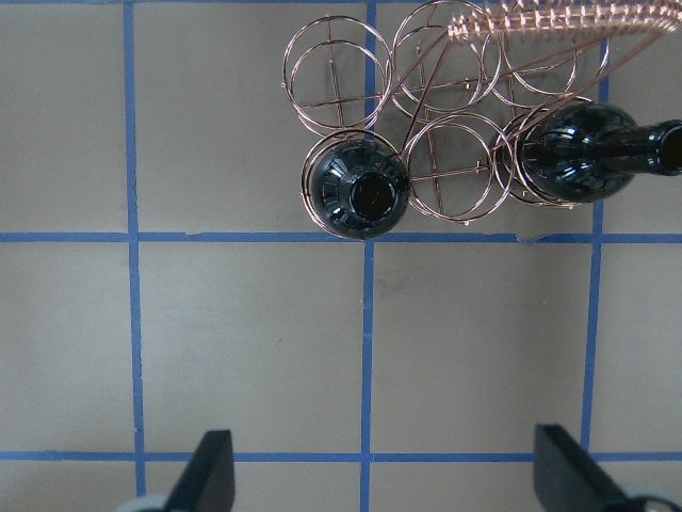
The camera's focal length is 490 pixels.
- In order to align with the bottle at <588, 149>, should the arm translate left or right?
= right
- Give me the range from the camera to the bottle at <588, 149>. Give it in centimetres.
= 32.4
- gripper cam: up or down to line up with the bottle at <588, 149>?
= up
